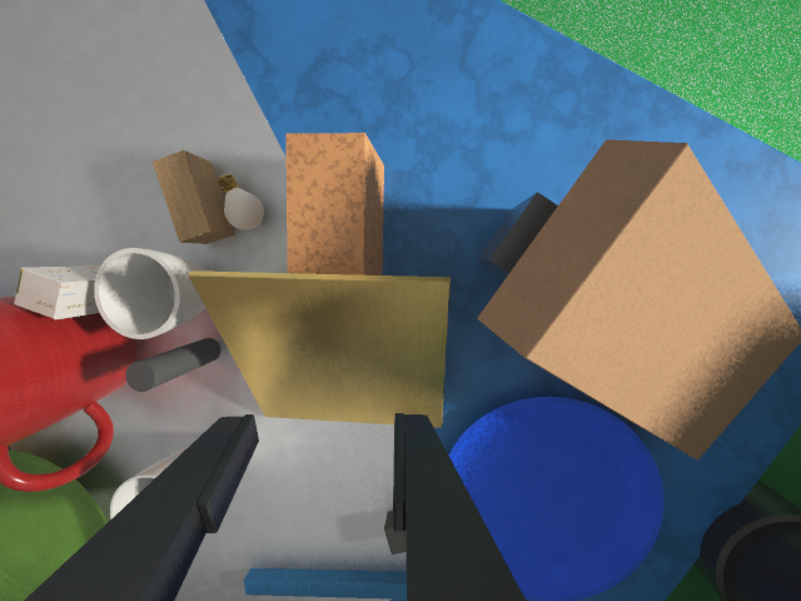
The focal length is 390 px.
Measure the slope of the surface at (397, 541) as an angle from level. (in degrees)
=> Approximately 0 degrees.
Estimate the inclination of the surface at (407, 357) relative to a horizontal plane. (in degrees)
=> Approximately 38 degrees.
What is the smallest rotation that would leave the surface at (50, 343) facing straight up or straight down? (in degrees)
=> Approximately 88 degrees.
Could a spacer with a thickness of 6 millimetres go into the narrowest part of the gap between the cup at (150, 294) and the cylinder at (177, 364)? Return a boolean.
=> True
